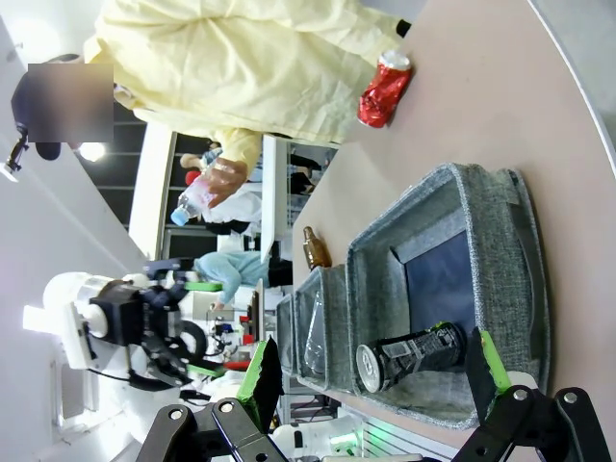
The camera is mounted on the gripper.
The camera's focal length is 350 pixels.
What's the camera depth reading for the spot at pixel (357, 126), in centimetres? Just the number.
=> 69.5
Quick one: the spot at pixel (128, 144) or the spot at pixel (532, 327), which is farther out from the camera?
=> spot at pixel (128, 144)
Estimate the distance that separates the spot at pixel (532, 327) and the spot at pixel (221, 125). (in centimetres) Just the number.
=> 76.0
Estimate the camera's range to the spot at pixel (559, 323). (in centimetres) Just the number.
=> 22.5
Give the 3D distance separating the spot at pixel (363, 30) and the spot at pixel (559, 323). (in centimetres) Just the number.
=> 57.9
